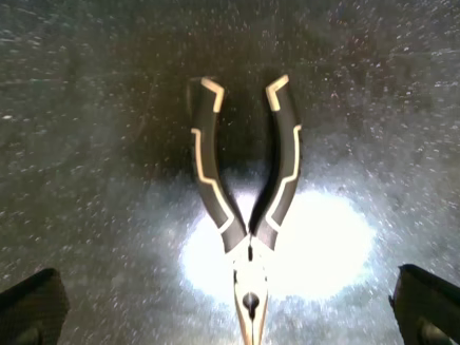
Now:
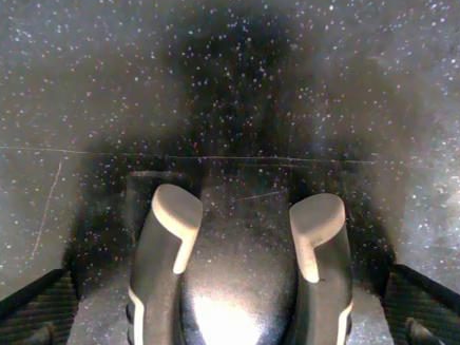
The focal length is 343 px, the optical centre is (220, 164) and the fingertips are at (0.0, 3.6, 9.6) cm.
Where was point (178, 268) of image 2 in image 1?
[216, 109]
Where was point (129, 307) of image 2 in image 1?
[192, 139]
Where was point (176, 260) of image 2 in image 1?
[214, 104]
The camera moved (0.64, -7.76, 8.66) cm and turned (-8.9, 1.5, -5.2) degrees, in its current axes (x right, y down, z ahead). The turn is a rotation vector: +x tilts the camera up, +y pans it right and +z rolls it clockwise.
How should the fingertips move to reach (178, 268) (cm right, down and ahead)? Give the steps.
Match in image 1: (216, 109)
Lens distortion: small
Corrected for the turn = (216, 109) rotated by (8.9, -1.5, 5.2) degrees = (214, 52)
Shift in y = 52 - 268 = -216 px
Pixels from centre = 52 - 164 = -112 px
Depth = (focal length * move down - pixels from centre * move ahead) / shift = (343 * (-7.76) - (-112) * 8.66) / (-216) = (-2661.68 - (-969.92)) / (-216) = -1691.76 / (-216) = 7.8 cm
Right of the camera = (x - centre x) * depth / focal length = (178 - 220) * 7.8 / 343 = -1.0 cm
Down from the camera = (y - centre y) * depth / focal length = (268 - 164) * 7.8 / 343 = 2.4 cm
Offset = (right, down, depth) - fingertips = (-1.0, 2.4, 7.8) - (0.0, 3.6, 9.6) = (-1.0, -1.2, -1.8) cm
Between the fingers? no
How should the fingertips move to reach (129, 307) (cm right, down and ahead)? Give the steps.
Match in image 1: (192, 139)
Lens distortion: small
Corrected for the turn = (192, 139) rotated by (8.9, -1.5, 5.2) degrees = (187, 81)
Shift in y = 81 - 307 = -226 px
Pixels from centre = 81 - 164 = -83 px
Depth = (focal length * move down - pixels from centre * move ahead) / shift = (343 * (-7.76) - (-83) * 8.66) / (-226) = (-2661.68 - (-718.78)) / (-226) = -1942.9 / (-226) = 8.6 cm
Right of the camera = (x - centre x) * depth / focal length = (129 - 220) * 8.6 / 343 = -2.3 cm
Down from the camera = (y - centre y) * depth / focal length = (307 - 164) * 8.6 / 343 = 3.6 cm
Offset = (right, down, depth) - fingertips = (-2.3, 3.6, 8.6) - (0.0, 3.6, 9.6) = (-2.3, 0.0, -1.0) cm
Between the fingers? maybe
